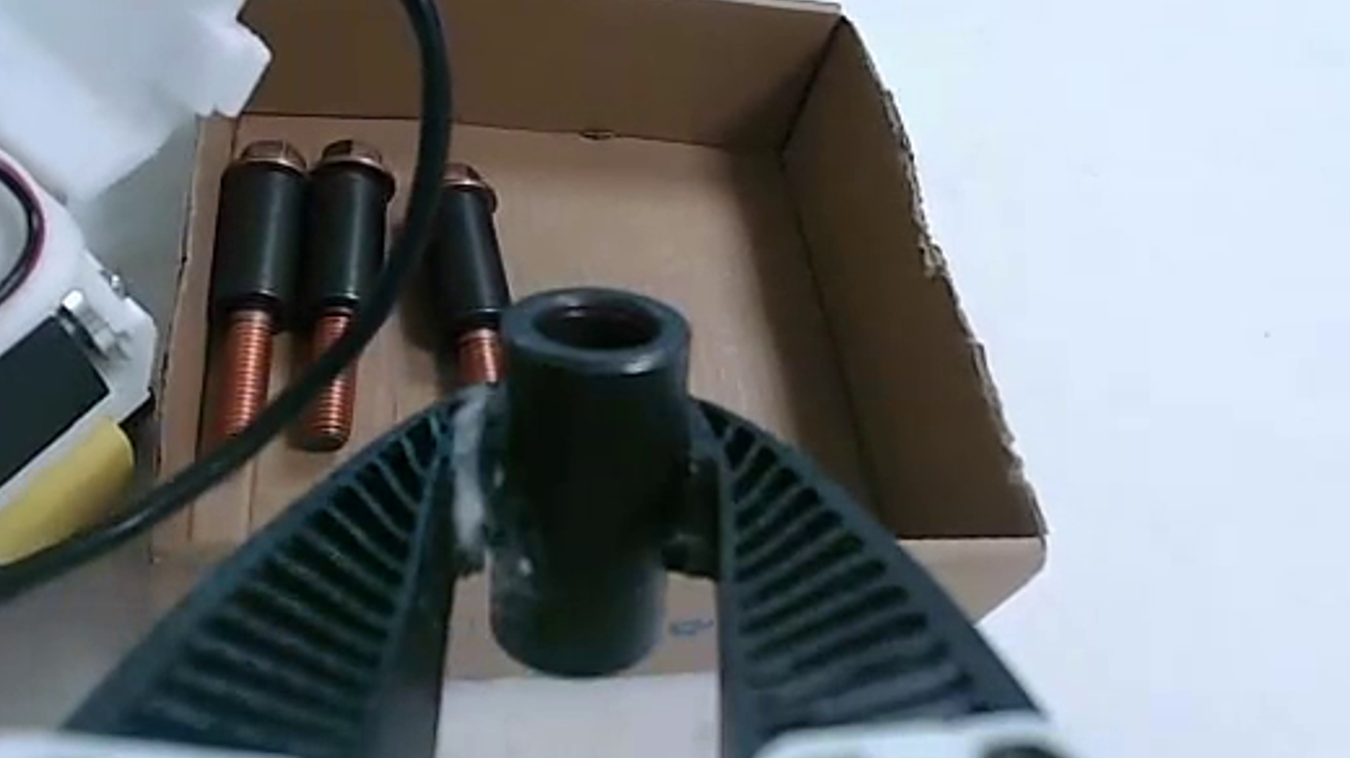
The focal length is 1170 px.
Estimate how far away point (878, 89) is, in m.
0.29
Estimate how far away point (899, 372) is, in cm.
27.3
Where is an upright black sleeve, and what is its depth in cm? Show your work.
Pixel: (590, 468)
Edge pixels: (493, 480), (687, 484)
Apparent size = sqrt((687 - 493)^2 + (484 - 480)^2) = 194 px
Physical size: about 2.1 cm
Distance from the camera = focal length * physical size / apparent size = 1170 * 2.1 / 194 = 12.7 cm
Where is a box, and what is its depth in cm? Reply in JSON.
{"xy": [896, 286], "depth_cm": 27.8}
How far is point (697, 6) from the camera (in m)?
0.30
